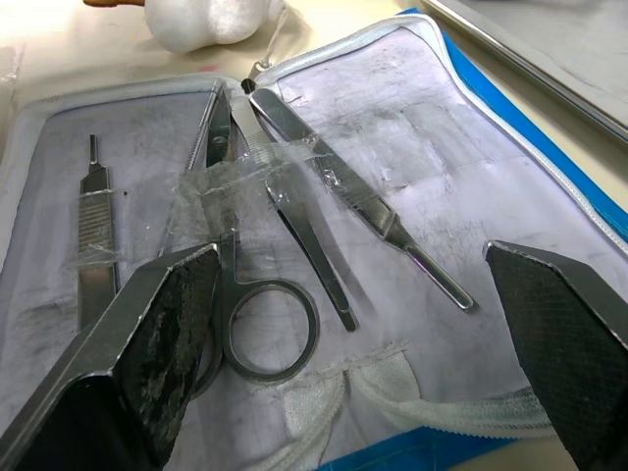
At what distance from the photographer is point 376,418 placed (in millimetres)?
78

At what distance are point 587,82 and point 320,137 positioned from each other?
0.107m

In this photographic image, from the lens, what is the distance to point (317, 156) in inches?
5.15

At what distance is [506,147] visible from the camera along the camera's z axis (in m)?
0.127

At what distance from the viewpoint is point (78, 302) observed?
0.100 m

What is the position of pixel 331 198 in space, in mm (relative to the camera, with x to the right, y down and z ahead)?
(5, -10, 118)

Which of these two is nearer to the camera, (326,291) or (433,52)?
(326,291)

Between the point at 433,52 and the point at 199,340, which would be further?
the point at 433,52

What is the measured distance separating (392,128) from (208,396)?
104mm

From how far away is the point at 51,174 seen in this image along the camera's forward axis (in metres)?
0.136

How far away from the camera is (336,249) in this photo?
4.19 inches

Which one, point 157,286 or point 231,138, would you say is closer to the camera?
point 157,286

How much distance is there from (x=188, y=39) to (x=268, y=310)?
15.3 cm

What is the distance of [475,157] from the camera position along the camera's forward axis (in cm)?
12.5

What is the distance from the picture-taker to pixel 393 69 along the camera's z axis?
164 mm

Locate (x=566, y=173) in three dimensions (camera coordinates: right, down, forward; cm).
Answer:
(7.6, -1.7, 11.6)

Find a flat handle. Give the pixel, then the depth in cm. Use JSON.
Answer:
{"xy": [93, 231], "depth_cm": 11.7}

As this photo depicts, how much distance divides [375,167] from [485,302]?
0.054 metres
